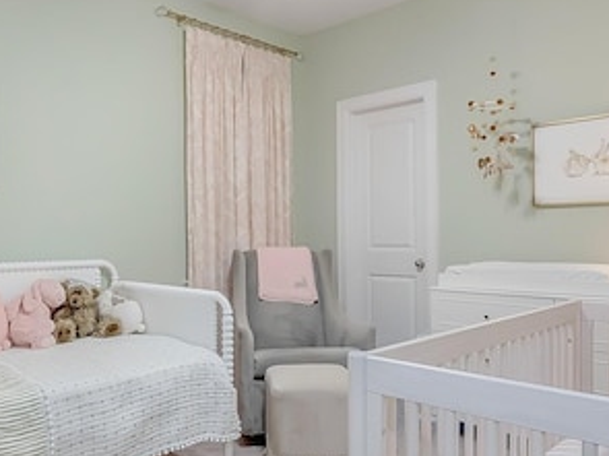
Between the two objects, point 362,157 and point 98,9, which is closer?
point 98,9

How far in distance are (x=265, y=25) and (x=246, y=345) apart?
2263mm

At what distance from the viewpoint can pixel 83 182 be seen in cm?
291

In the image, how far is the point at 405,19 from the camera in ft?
11.7

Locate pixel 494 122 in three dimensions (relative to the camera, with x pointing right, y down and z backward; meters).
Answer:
(1.06, -0.60, -3.19)

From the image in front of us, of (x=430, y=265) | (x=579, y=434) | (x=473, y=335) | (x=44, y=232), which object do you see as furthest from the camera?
(x=430, y=265)

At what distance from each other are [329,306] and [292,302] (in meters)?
0.23

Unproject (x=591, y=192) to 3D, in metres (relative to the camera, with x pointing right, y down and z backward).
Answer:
(1.40, -0.18, -2.82)

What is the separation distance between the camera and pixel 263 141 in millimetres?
3803

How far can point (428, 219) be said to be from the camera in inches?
139

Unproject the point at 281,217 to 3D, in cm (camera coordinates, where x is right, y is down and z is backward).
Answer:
(-17, -8, -394)

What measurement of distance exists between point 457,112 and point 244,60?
1.41 m

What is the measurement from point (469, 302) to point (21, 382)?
1.97 meters

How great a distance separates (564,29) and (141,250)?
101 inches

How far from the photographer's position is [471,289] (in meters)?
2.77

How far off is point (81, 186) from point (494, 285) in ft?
7.00

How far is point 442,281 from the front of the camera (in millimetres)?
2901

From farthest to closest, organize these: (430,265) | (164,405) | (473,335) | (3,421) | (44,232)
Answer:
1. (430,265)
2. (44,232)
3. (164,405)
4. (3,421)
5. (473,335)

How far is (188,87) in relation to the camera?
10.9 ft

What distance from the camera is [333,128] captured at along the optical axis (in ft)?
13.2

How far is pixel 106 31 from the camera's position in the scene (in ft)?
9.77

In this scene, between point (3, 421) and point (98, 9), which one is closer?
point (3, 421)

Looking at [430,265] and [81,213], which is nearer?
[81,213]
